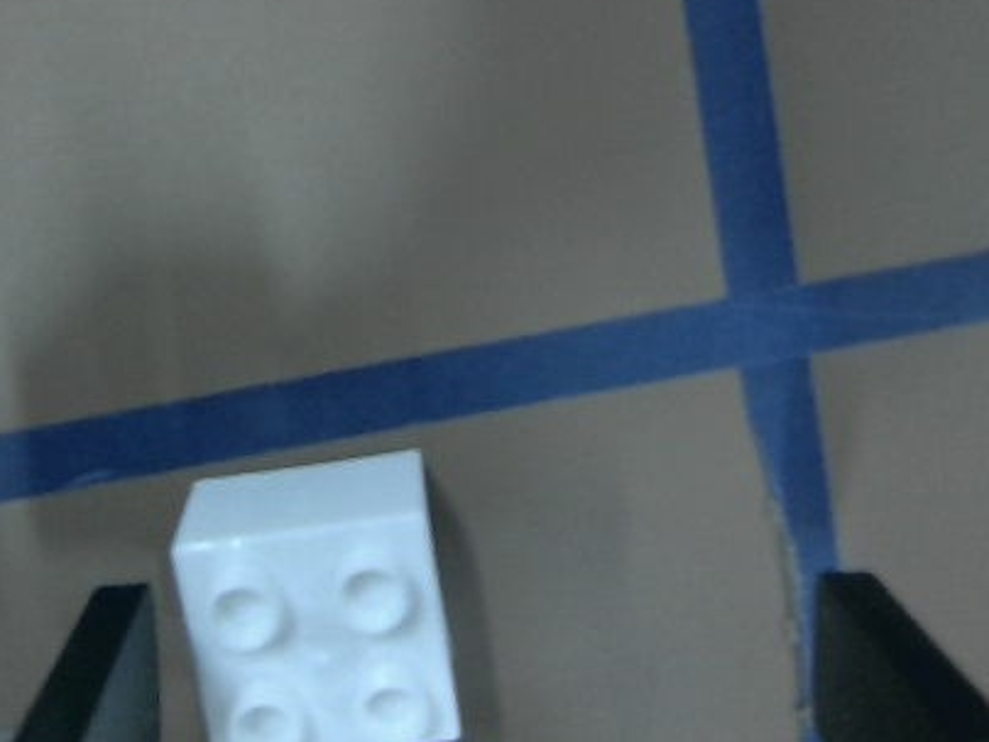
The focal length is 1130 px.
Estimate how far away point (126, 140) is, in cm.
15.6
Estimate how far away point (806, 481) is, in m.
0.165
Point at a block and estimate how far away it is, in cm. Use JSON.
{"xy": [309, 584], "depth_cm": 14.4}
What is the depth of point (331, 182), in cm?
15.7
